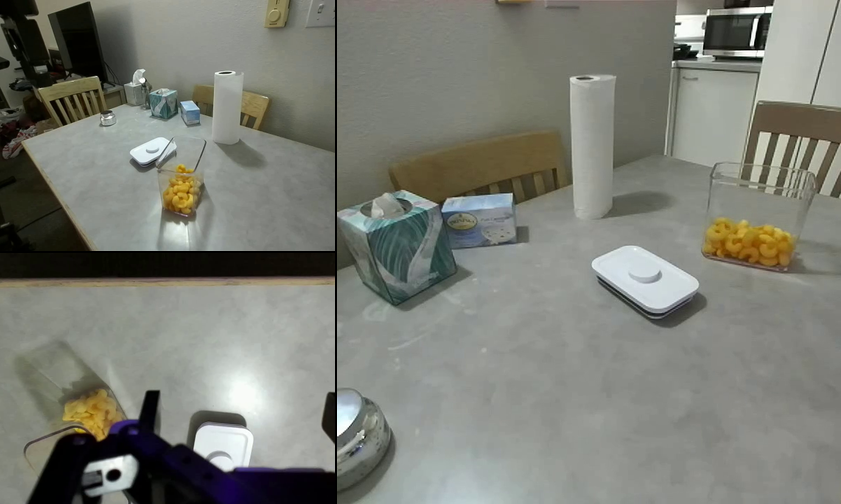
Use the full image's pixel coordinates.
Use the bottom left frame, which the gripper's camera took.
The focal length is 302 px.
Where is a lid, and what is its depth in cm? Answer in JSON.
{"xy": [231, 438], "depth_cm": 54.7}
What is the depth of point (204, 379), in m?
0.544
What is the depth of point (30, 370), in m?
0.528
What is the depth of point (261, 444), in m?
0.591
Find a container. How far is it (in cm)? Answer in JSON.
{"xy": [48, 434], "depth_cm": 55.0}
